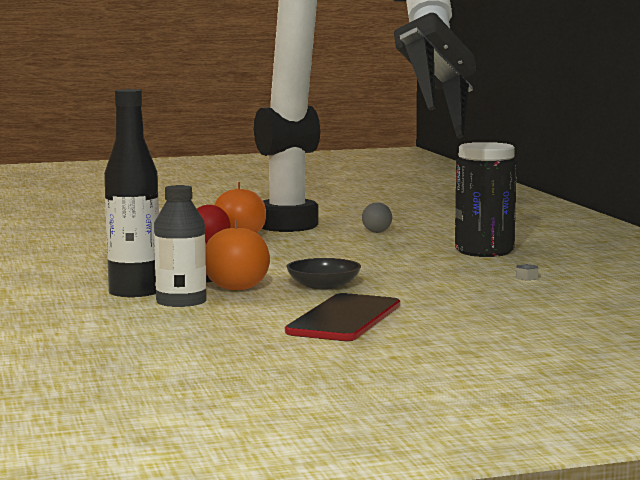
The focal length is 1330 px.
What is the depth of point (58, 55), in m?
4.235
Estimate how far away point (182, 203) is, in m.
1.448
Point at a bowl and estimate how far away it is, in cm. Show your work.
Pixel: (329, 267)
Edges: (289, 273), (357, 273)
Size in the image = 357 - 289 = 68 px
True size ≈ 7.8 cm
Distance = focal length · true size / size in the image = 1330 · 7.8 / 68 = 152.6 cm
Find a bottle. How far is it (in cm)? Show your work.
Pixel: (130, 203)
Edges: (128, 89), (135, 296)
Size in the image = √((135 - 128)² + (296 - 89)²) = 207 px
True size ≈ 23.3 cm
Distance = focal length · true size / size in the image = 1330 · 23.3 / 207 = 149.7 cm
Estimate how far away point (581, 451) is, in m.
1.016
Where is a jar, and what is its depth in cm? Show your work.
Pixel: (485, 199)
Edges: (484, 256), (487, 142)
Size in the image = √((487 - 484)² + (256 - 142)²) = 114 px
True size ≈ 14.6 cm
Distance = focal length · true size / size in the image = 1330 · 14.6 / 114 = 170.3 cm
